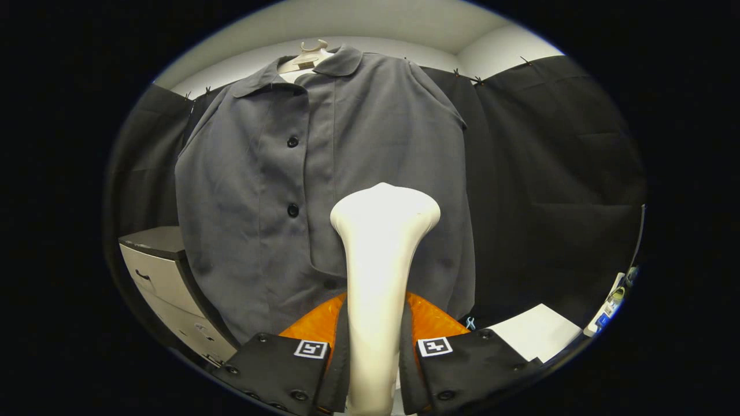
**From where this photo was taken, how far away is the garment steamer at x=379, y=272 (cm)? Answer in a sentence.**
Seen from the camera, the garment steamer at x=379, y=272 lies at a depth of 11.9 centimeters.

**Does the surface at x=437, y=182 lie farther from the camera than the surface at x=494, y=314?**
nope

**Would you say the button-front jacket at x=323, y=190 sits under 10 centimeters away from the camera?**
nope

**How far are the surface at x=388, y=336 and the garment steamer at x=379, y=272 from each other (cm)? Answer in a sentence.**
The 3D distance between the surface at x=388, y=336 and the garment steamer at x=379, y=272 comes to 4.9 centimeters.

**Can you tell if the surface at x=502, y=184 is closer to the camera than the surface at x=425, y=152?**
nope

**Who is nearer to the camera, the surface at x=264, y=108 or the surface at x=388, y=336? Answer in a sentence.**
The surface at x=264, y=108 and the surface at x=388, y=336 differ in depth, and the closer of them is the surface at x=388, y=336.

